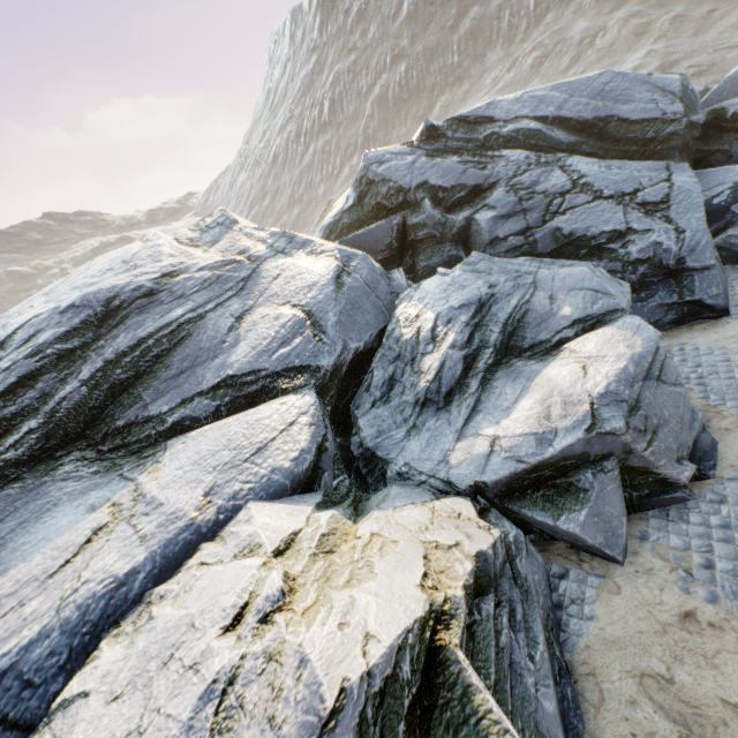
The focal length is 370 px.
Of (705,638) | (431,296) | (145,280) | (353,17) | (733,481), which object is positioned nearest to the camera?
(705,638)

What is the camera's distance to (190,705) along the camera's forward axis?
2.85m

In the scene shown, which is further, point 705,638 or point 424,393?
point 424,393

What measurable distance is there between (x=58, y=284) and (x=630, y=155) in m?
20.8

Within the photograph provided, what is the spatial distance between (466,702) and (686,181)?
13662mm

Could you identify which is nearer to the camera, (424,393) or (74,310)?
(424,393)

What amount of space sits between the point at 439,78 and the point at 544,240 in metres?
73.9

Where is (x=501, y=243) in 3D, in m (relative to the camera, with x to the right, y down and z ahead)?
(4.07, -3.85, 11.37)

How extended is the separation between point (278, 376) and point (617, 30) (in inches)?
2521

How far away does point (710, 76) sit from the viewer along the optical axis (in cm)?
2939

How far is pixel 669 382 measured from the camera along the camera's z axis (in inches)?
250

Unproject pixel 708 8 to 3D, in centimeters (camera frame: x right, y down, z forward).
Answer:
(3667, -3891, 3984)

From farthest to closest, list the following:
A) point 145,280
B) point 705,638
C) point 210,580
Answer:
point 145,280
point 705,638
point 210,580

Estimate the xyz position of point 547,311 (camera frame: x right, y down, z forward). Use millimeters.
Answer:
(3870, -1240, 8016)

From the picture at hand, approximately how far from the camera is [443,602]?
3611 millimetres

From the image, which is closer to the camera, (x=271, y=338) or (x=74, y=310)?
(x=271, y=338)

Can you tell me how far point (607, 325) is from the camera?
7094 mm

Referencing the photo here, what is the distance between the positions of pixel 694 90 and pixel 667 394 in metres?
17.2

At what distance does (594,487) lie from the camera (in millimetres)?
5547

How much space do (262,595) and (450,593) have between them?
184 centimetres

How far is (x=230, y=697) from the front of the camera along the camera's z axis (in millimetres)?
2793

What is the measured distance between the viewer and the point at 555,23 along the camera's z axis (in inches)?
2229

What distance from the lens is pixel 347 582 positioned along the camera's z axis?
371cm
